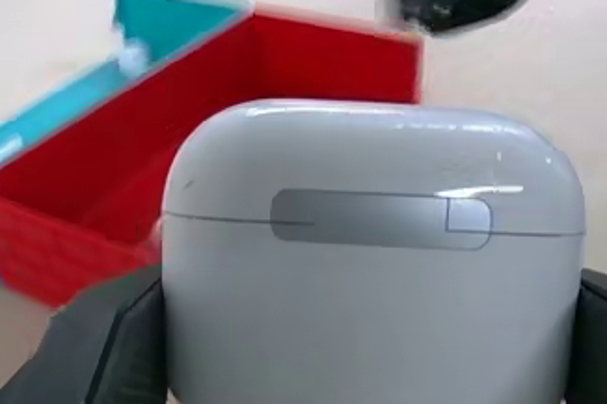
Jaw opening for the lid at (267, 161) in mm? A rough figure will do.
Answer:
15 millimeters
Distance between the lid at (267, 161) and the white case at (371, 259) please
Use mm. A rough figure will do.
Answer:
17 millimeters
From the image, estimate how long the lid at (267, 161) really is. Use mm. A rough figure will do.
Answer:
49 millimeters
